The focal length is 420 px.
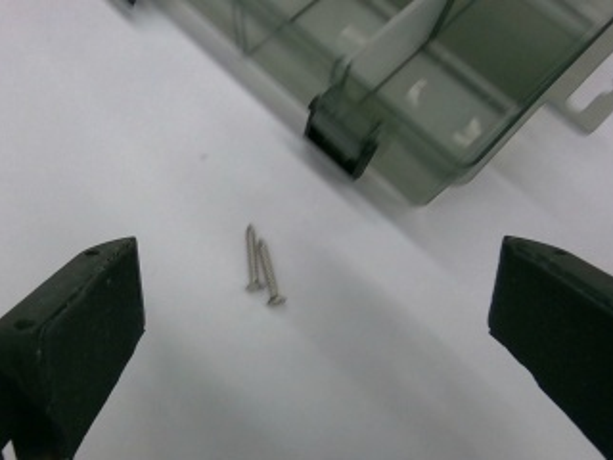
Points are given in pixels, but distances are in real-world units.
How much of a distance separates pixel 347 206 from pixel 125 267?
9.3cm

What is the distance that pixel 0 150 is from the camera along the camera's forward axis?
15.3cm

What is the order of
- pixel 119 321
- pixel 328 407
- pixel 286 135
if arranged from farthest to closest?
pixel 286 135 → pixel 328 407 → pixel 119 321

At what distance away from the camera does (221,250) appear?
0.491 ft

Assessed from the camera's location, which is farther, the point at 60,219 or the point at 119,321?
the point at 60,219

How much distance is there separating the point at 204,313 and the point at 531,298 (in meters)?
0.100

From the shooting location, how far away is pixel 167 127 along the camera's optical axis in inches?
6.36

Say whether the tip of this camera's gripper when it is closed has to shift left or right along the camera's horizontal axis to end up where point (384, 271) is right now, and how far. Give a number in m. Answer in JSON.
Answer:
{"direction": "right", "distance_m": 0.026}

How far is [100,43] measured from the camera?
0.170 meters

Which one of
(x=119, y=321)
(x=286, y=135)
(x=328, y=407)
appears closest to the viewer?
(x=119, y=321)

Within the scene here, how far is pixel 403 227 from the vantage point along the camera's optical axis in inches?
6.21

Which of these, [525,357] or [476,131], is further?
[476,131]

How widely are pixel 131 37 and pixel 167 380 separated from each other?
140mm

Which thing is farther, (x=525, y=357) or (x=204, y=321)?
(x=204, y=321)

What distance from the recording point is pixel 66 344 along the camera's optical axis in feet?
0.204

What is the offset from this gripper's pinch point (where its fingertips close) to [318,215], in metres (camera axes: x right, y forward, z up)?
(0.003, 0.044, 0.012)

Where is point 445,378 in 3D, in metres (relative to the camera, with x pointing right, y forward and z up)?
(0.047, 0.144, -0.050)

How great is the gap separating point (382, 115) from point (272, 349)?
84mm

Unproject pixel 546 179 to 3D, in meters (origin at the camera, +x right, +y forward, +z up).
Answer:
(0.094, 0.168, 0.020)

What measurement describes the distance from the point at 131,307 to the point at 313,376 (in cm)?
7.4

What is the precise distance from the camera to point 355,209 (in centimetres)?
15.8

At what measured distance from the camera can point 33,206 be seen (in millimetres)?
148

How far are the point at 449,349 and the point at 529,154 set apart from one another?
0.279 feet

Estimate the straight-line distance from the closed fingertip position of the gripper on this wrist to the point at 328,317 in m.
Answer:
0.042

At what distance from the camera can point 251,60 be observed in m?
0.170

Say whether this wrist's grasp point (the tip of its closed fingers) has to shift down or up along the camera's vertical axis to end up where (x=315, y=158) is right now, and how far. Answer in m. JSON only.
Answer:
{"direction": "up", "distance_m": 0.034}

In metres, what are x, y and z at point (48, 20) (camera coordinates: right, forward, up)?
(-0.111, 0.171, 0.090)
